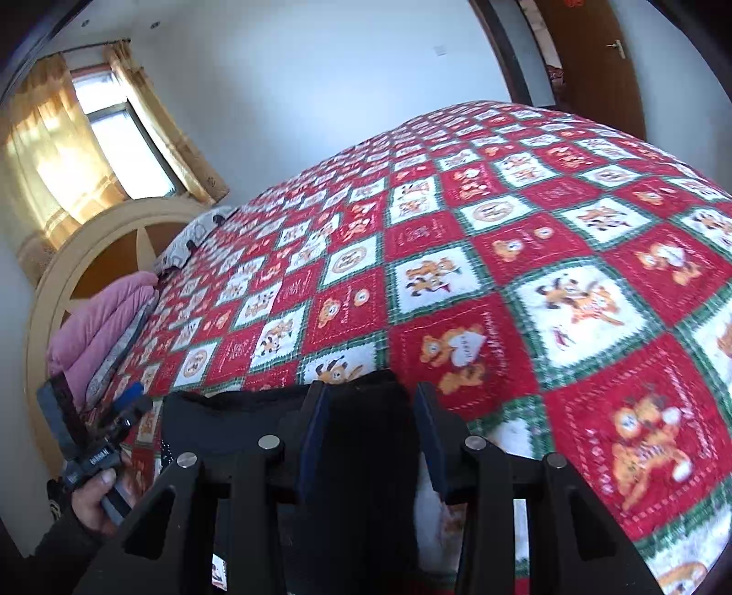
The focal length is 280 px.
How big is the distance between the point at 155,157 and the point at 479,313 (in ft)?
7.414

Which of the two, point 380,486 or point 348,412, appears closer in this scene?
point 380,486

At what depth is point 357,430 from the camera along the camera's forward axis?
16.4 cm

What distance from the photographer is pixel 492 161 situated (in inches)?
16.33

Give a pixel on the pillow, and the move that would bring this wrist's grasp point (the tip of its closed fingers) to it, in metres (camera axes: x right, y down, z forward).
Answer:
(192, 243), offset (-0.828, -0.372, 0.974)

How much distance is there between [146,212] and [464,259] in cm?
169.7

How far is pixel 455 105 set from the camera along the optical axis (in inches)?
42.00

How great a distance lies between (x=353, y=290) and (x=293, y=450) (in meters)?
0.235

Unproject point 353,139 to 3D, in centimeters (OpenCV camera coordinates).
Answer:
(-12.7, -140.5, 194.8)

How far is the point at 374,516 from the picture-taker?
12.6cm

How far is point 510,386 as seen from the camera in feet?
0.457

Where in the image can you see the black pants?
(366,412)

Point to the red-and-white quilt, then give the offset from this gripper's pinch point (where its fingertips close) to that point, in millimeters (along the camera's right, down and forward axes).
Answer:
(503, 275), offset (107, -68, 77)

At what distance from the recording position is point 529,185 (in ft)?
0.998

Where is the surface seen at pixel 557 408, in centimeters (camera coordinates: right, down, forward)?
(9.7, 4.8, 11.5)

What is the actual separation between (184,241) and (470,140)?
1.222m

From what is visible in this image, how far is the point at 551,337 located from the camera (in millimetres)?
143

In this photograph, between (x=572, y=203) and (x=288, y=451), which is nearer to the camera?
(x=288, y=451)

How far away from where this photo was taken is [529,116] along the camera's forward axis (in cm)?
54.4

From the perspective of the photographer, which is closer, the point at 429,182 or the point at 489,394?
the point at 489,394
